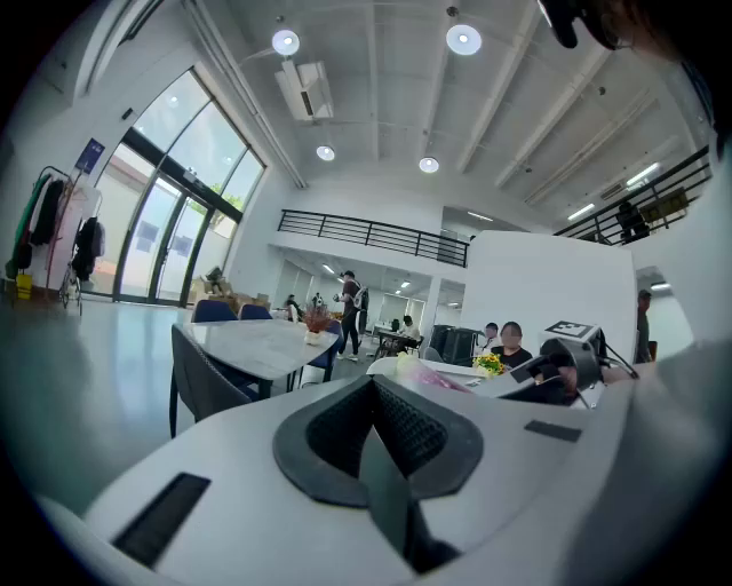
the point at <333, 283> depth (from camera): 322.5 inches.
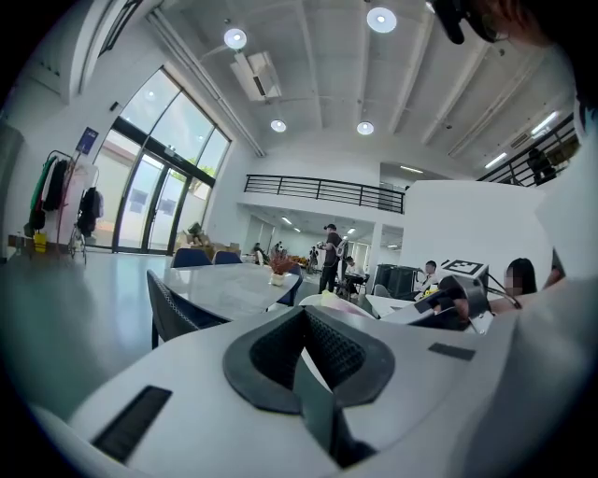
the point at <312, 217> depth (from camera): 250.0 inches.
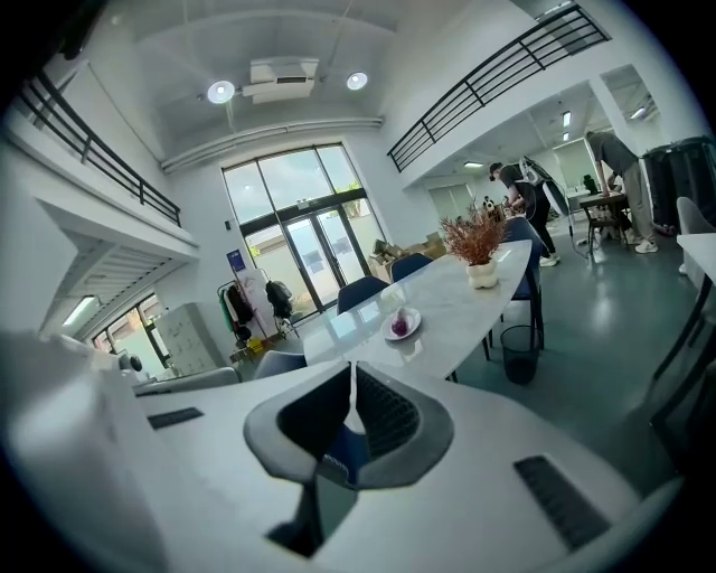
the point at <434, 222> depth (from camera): 212.6 inches.
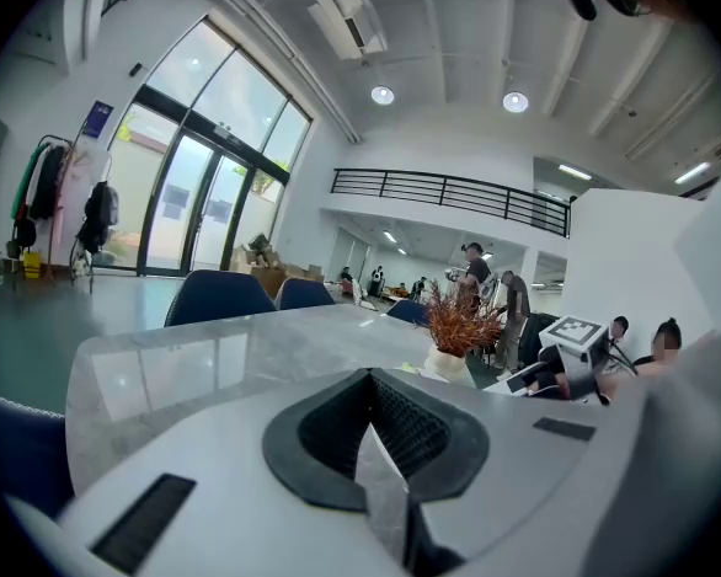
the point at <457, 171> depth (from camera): 149.6 inches.
